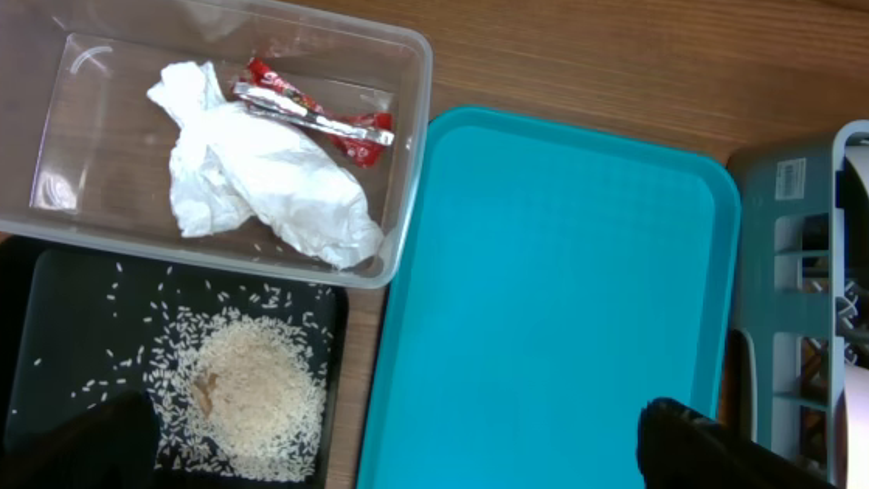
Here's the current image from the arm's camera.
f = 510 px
Seen from the camera, the black tray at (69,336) lies at a depth of 40.6 cm.
To bring the tool in line with the black tray, nudge it left.
